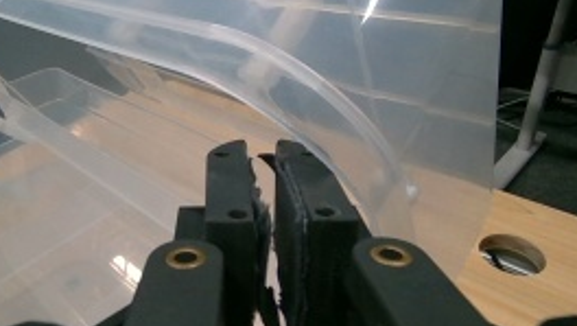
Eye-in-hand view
* **depth to the spot at pixel <558, 114>:** 1.986 meters
* **closest between the spot at pixel <366, 270> and the spot at pixel <540, 163>:** the spot at pixel <366, 270>
* **the spot at pixel <497, 160> camera range:** 1.698 meters
* **closer: the spot at pixel <477, 252> or the spot at pixel <243, 268>:** the spot at pixel <243, 268>
* **distance camera to the spot at pixel <558, 250>:** 0.441 meters
* **dist the spot at pixel <477, 252> to the spot at pixel <558, 250>:** 0.066 meters
